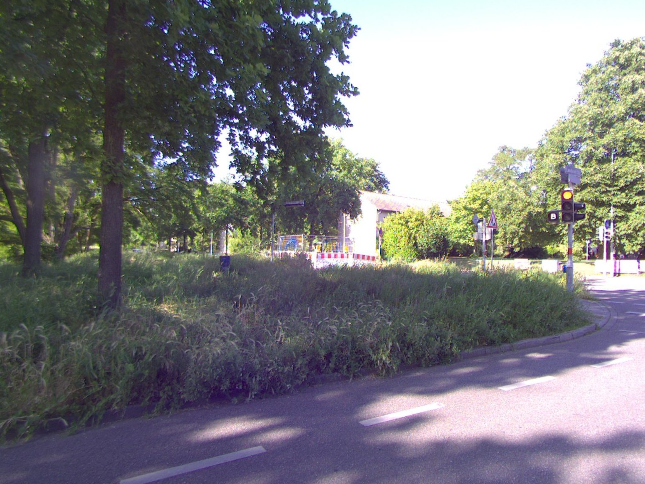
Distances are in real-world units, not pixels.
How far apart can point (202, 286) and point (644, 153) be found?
31.4 metres

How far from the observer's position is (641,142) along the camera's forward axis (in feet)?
88.4

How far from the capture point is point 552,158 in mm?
29652

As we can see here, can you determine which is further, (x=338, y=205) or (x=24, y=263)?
(x=338, y=205)

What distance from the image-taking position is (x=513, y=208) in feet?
104

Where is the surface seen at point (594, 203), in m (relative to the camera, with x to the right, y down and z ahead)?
(19.49, -2.65, 29.21)

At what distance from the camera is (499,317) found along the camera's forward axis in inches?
284

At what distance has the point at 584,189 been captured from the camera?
2848 centimetres

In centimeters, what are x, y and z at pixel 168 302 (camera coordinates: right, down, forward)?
(-228, 85, 615)

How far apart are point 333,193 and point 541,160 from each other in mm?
16027

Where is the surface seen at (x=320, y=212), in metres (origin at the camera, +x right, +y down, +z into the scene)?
(-0.10, -2.15, 31.66)

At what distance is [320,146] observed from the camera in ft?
20.6

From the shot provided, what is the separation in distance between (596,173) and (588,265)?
22.9ft

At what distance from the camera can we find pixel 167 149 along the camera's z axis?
7.60 m

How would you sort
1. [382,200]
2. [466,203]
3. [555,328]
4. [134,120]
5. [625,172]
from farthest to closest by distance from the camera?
[382,200], [466,203], [625,172], [555,328], [134,120]

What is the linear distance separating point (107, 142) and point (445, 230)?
133 feet

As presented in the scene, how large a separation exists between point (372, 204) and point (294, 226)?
90.7 ft

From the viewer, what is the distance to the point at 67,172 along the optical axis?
63.8ft

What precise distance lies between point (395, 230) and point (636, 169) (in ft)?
79.3

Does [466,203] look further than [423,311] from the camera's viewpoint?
Yes

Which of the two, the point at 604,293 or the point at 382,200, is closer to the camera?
the point at 604,293

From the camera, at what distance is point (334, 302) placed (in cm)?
727

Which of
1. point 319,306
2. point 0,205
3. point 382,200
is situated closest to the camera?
point 319,306
